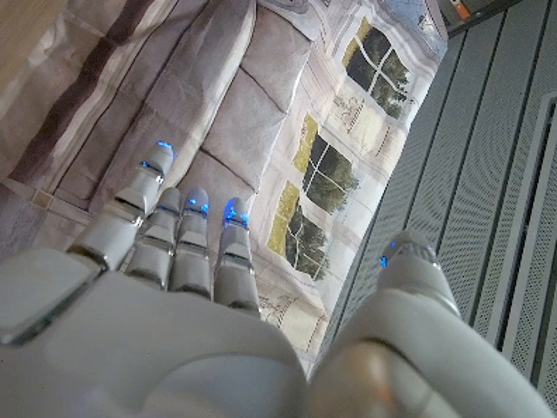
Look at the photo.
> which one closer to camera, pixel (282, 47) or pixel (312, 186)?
Pixel (282, 47), I think.
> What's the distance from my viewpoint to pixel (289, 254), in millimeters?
It's roughly 713 mm from the lens.
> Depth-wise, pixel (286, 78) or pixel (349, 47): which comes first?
Pixel (286, 78), by the look of it.
